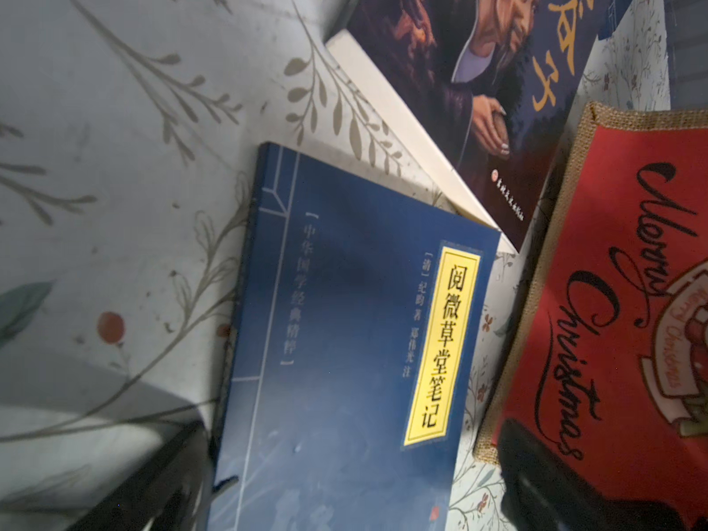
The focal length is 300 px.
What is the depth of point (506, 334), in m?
0.221
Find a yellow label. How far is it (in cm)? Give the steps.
Position in the image: (458, 262)
Edge pixels: (424, 440), (461, 250)
Size in pixels = sqrt((461 - 424)**2 + (440 - 250)**2) = 194 px
Actual size ~ 8.6 cm
Distance from the camera = focal length * actual size / size in pixels = 300 * 8.6 / 194 = 13.3 cm
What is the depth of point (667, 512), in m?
0.144
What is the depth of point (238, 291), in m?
0.092
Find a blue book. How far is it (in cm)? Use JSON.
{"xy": [363, 281], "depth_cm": 10.9}
